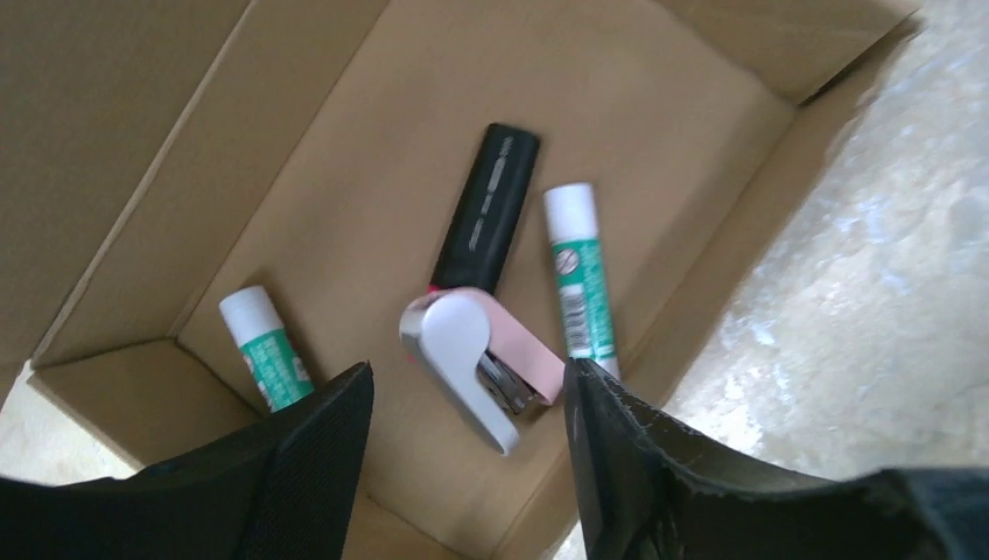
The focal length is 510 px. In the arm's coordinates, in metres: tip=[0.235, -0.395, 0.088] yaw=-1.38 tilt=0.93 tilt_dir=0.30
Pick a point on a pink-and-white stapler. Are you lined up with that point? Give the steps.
Pink-and-white stapler: at (496, 368)
Going straight down, the gripper lands at: (498, 355)
Offset right in the picture ≈ -0.001 m
Offset up in the picture ≈ -0.005 m
Picture right, in the arm's axes = (cos(yaw), sin(yaw)) = (cos(-1.38), sin(-1.38)) = (0.190, -0.982)
Picture up, in the arm's axes = (-sin(yaw), cos(yaw)) = (0.982, 0.190)
Move = offset right * picture right + offset up * picture up = -0.001 * (0.190, -0.982) + (-0.005) * (0.982, 0.190) = (-0.005, 0.000) m
New position = tip + move = (0.235, -0.395) + (-0.005, 0.000) = (0.230, -0.395) m
Length of the move = sqrt((-0.005)^2 + 0.000^2) = 0.005 m
Lined up (within 0.02 m)? 0.005 < 0.02, so yes
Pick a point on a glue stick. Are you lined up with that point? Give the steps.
Glue stick: at (255, 326)
Going straight down, the gripper lands at: (498, 355)
Offset right in the picture ≈ -0.105 m
Offset up in the picture ≈ 0.010 m
Picture right, in the arm's axes = (cos(yaw), sin(yaw)) = (cos(-1.38), sin(-1.38)) = (0.190, -0.982)
Picture up, in the arm's axes = (-sin(yaw), cos(yaw)) = (0.982, 0.190)
Move = offset right * picture right + offset up * picture up = -0.105 * (0.190, -0.982) + 0.010 * (0.982, 0.190) = (-0.010, 0.105) m
New position = tip + move = (0.235, -0.395) + (-0.010, 0.105) = (0.225, -0.290) m
Length of the move = sqrt((-0.010)^2 + 0.105^2) = 0.105 m
Lined up (within 0.02 m)? 0.105 >= 0.02, so no
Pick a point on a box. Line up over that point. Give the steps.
Box: at (242, 137)
Going straight down, the gripper lands at: (498, 355)
Offset right in the picture ≈ -0.106 m
Offset up in the picture ≈ 0.087 m
Picture right, in the arm's axes = (cos(yaw), sin(yaw)) = (cos(-1.38), sin(-1.38)) = (0.190, -0.982)
Picture up, in the arm's axes = (-sin(yaw), cos(yaw)) = (0.982, 0.190)
Move = offset right * picture right + offset up * picture up = -0.106 * (0.190, -0.982) + 0.087 * (0.982, 0.190) = (0.065, 0.121) m
New position = tip + move = (0.235, -0.395) + (0.065, 0.121) = (0.300, -0.274) m
Length of the move = sqrt(0.065^2 + 0.121^2) = 0.137 m
Lined up already (within 0.02 m)? 0.137 >= 0.02, so no
